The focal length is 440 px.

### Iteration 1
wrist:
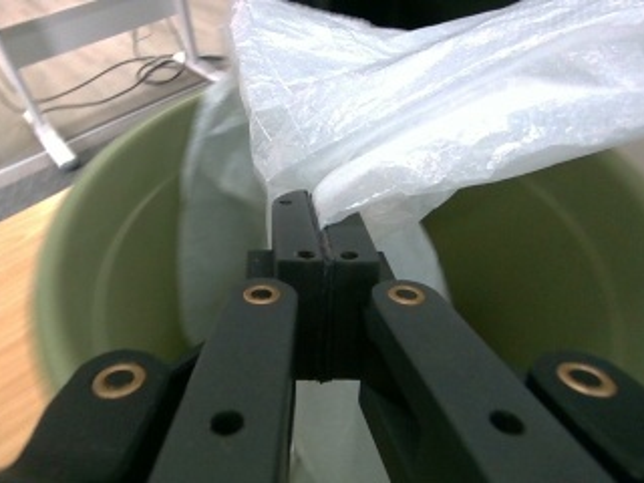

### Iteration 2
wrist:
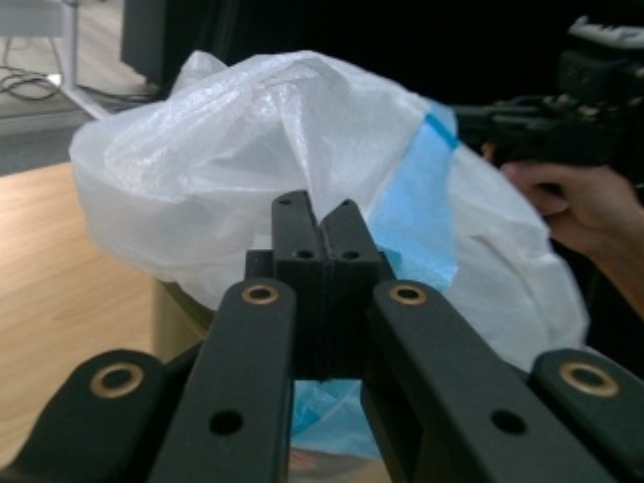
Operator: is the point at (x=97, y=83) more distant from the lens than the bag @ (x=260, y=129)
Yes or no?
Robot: Yes.
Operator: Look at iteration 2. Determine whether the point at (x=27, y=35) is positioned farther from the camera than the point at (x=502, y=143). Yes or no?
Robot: Yes.
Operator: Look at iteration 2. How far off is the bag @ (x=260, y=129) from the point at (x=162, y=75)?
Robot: Somewhere around 193.8 centimetres.
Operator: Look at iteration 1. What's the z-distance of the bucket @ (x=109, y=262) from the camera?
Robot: Estimated at 17.6 centimetres.
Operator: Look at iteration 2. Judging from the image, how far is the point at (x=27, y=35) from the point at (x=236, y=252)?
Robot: Roughly 202.7 centimetres.
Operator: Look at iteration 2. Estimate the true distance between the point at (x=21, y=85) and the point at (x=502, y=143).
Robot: Close to 215.2 centimetres.
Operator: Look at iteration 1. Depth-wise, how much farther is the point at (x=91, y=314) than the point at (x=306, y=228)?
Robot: by 5.7 centimetres
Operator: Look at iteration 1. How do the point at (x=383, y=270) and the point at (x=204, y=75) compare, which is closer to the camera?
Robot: Should be the point at (x=383, y=270).
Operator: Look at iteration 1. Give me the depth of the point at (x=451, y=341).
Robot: It's 6.8 centimetres away.
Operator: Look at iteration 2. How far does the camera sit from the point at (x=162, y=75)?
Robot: Somewhere near 182.4 centimetres.
